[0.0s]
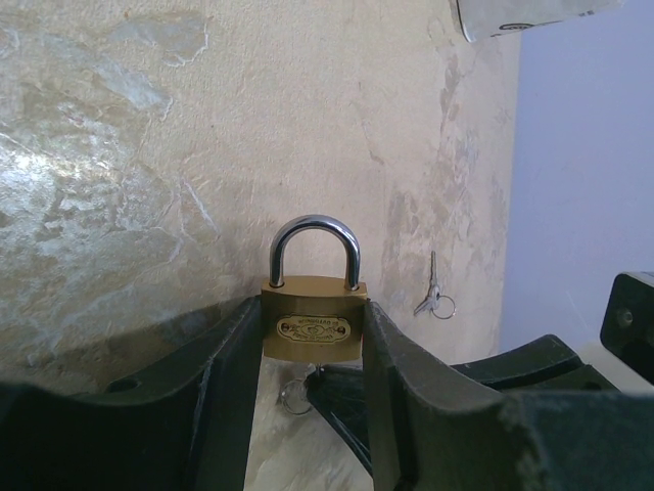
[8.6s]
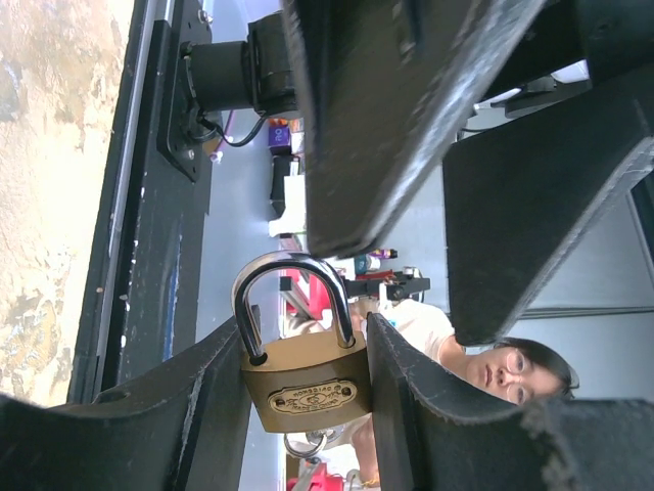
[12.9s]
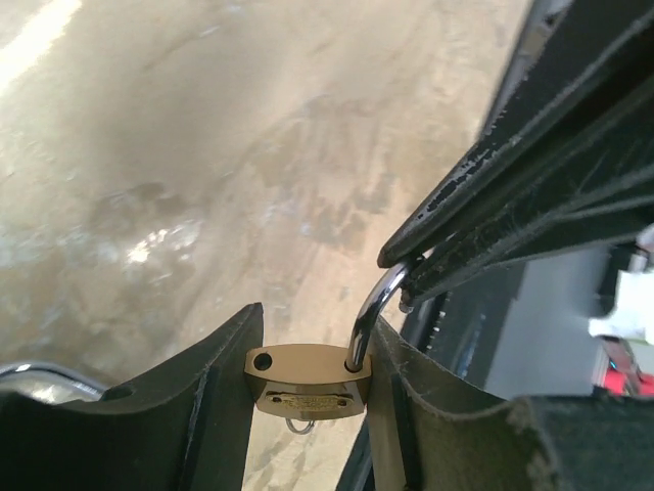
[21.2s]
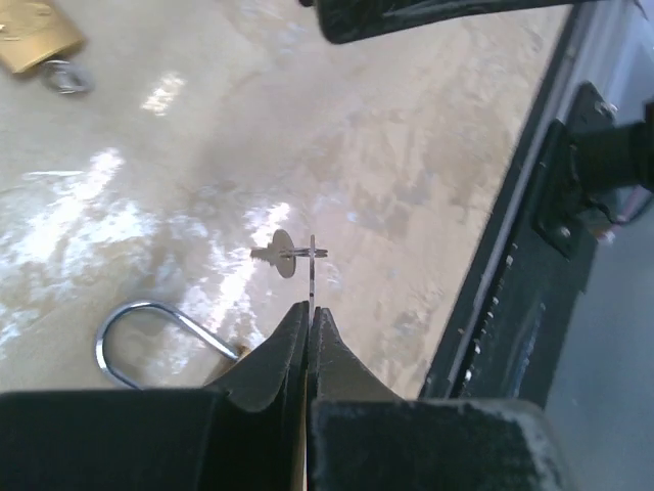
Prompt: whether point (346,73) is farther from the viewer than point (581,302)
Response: no

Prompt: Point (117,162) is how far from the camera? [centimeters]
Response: 20.8 cm

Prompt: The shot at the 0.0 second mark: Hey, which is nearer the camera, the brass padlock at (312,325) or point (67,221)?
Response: point (67,221)

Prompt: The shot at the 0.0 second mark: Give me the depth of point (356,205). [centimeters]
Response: 21.0 cm

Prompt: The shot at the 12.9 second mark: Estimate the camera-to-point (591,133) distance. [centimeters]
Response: 7.9 cm

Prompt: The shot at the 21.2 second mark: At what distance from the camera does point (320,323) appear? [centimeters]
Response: 11.9 cm

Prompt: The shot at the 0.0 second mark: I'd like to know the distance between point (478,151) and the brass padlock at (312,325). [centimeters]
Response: 33.2 cm

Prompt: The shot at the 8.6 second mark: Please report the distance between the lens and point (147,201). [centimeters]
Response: 31.5 cm

